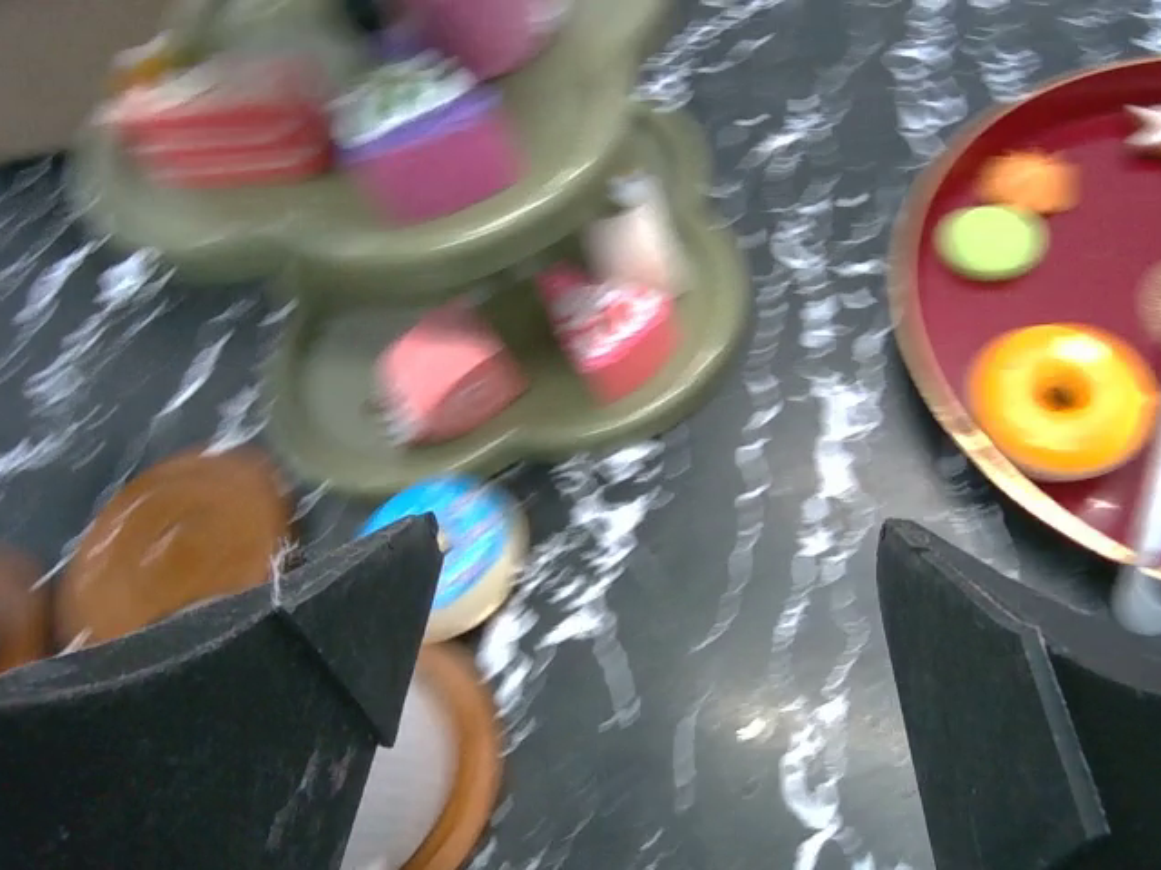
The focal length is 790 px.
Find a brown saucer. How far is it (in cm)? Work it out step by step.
Position in the image: (185, 535)
Edges: (66, 576), (282, 495)
Size in pixels = sqrt((282 - 66)**2 + (576 - 495)**2) = 231 px
Actual size ~ 10.7 cm
Depth = focal length * actual size / size in pixels = 790 * 10.7 / 231 = 36.6 cm
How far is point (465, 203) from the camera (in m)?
0.273
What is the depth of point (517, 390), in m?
0.386
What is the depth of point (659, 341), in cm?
37.4
